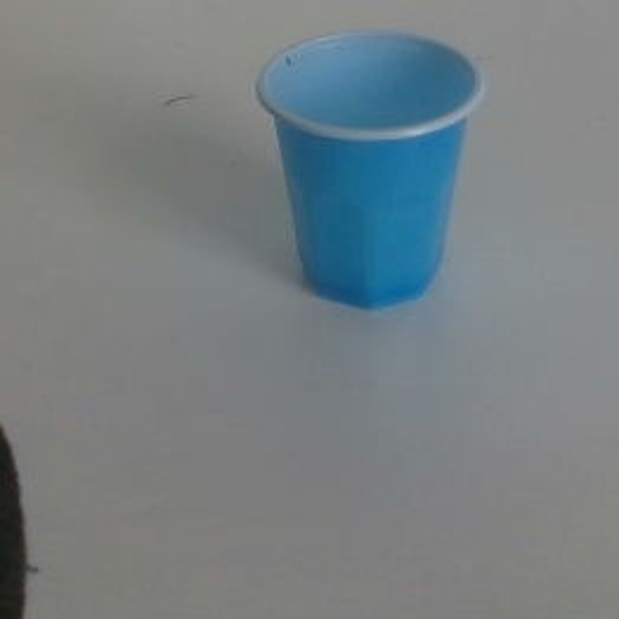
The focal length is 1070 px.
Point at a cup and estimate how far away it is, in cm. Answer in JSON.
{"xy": [372, 95], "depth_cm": 39.0}
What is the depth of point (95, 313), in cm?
38.2
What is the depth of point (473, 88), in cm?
34.8
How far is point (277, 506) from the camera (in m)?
0.31
